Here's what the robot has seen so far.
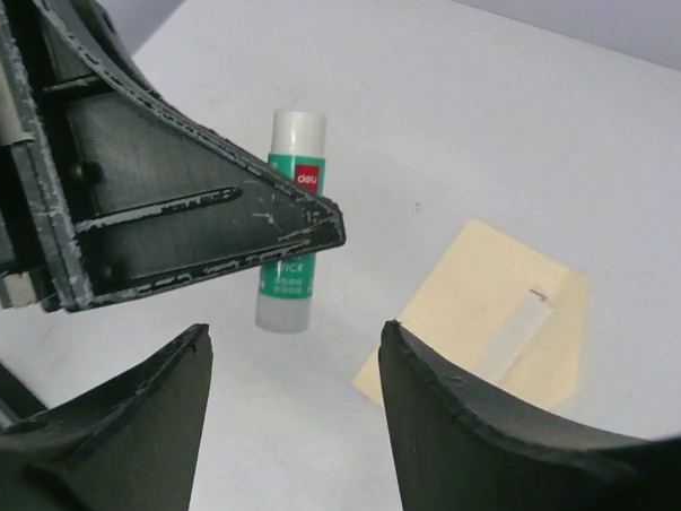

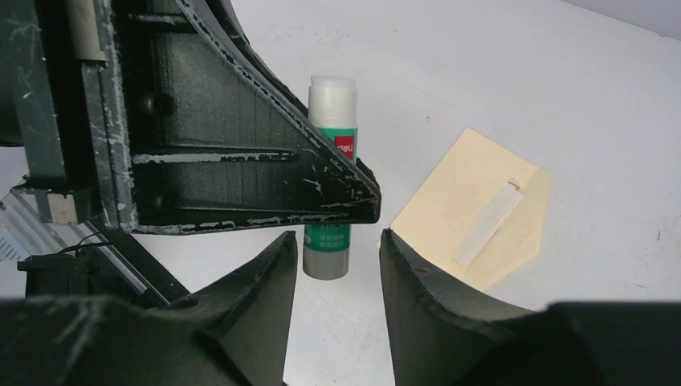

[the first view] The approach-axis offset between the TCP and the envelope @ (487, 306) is 202 millimeters.
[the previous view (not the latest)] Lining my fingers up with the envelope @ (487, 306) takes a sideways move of 188 millimeters right.
